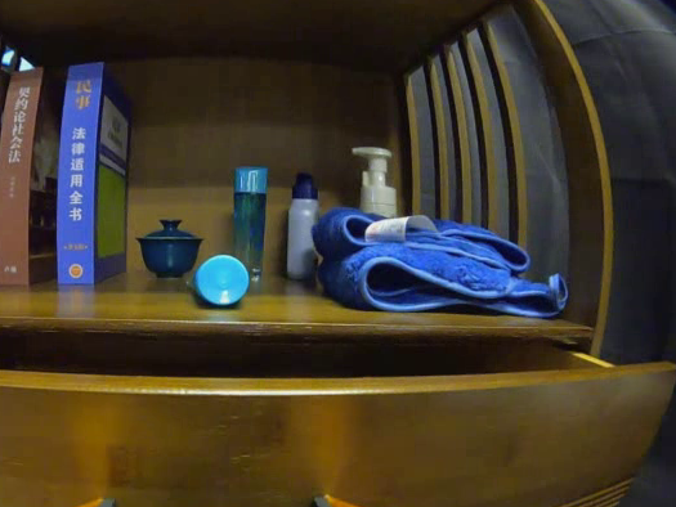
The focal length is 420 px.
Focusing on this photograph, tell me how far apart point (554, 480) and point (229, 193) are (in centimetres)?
50.1

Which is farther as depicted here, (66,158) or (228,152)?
(228,152)

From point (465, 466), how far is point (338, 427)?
6.4 cm

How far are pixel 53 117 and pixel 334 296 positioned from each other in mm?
360

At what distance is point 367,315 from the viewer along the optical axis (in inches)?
10.02

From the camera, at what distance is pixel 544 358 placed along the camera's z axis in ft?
0.888

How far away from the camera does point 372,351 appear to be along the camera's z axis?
237 mm

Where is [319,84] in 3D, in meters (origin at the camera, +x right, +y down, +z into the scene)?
(-0.009, -0.286, 0.577)

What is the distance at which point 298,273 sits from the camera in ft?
1.568

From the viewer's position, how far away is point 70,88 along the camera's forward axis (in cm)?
33.3

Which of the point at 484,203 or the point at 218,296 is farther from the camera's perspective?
the point at 484,203

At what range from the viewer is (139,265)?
508mm

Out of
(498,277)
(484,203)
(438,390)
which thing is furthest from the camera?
(484,203)

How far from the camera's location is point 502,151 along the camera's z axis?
41.3 centimetres

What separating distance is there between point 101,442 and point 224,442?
0.042 meters

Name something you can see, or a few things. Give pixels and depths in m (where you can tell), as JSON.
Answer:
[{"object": "countertop", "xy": [106, 310]}, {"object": "drawer", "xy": [209, 445], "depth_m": 0.117}]

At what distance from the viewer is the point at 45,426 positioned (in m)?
0.101

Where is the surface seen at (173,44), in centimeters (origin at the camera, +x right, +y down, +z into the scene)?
(-19.0, -34.2, 48.2)
